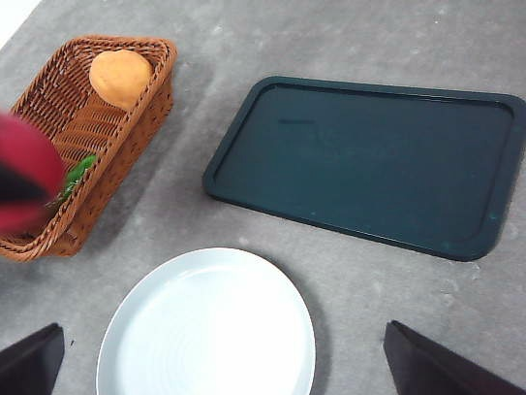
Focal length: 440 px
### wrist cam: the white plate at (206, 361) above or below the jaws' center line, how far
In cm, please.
15.4 cm down

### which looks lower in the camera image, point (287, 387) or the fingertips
Point (287, 387)

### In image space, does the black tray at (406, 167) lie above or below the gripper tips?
Above

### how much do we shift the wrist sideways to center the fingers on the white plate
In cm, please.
1.4 cm to the left

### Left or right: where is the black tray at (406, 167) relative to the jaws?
Right

